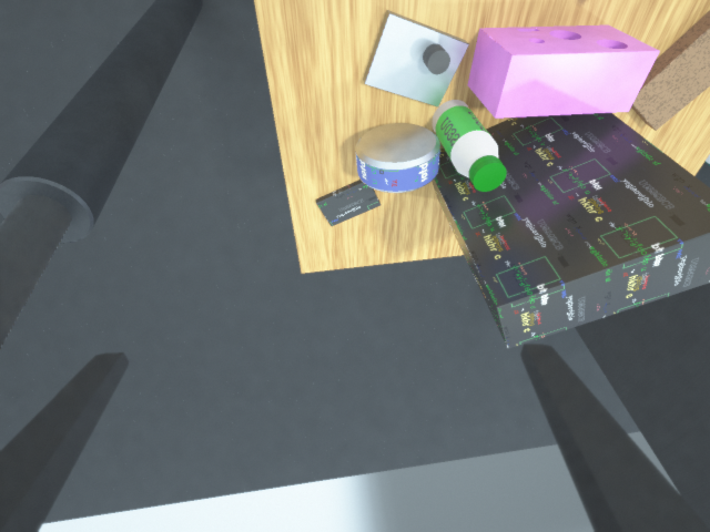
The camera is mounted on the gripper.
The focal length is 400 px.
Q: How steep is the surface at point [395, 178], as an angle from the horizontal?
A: 15 degrees
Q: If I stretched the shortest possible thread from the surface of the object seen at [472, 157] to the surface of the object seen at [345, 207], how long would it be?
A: 90 mm
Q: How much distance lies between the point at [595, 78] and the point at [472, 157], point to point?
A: 122 mm
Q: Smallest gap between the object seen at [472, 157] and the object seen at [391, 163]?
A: 5 mm
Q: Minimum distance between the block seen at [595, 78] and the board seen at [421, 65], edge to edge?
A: 12 mm
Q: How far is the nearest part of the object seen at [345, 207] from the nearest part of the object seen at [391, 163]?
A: 28 mm
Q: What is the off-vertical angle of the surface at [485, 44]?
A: 0 degrees
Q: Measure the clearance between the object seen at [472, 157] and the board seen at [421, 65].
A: 7 mm
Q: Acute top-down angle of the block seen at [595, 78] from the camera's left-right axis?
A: 1 degree
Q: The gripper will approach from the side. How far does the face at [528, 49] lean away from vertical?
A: 1 degree
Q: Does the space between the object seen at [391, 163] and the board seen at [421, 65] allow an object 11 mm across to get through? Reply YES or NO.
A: YES
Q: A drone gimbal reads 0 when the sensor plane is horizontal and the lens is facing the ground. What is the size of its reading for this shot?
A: 46 degrees
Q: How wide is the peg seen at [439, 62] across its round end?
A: 21 mm
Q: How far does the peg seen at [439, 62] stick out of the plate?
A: 19 mm
